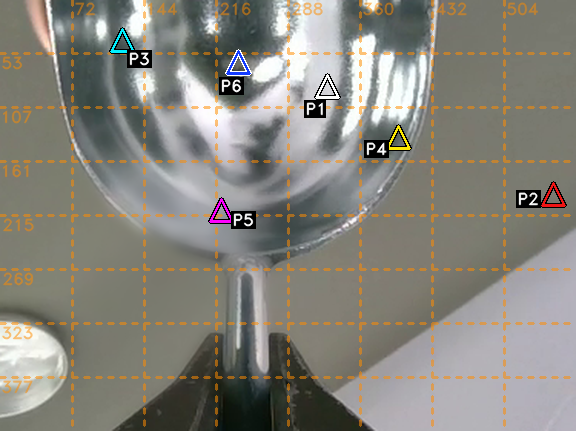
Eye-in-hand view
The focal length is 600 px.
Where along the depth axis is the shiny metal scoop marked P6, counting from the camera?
3.9 in.

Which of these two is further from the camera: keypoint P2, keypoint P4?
Keypoint P2.

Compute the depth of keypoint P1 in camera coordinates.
4.0 in.

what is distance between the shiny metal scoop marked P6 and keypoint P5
1.0 in.

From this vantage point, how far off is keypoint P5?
4.1 in.

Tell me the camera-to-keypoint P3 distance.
3.8 in.

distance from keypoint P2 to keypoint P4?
17.2 in.

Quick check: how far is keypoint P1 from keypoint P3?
1.3 in.

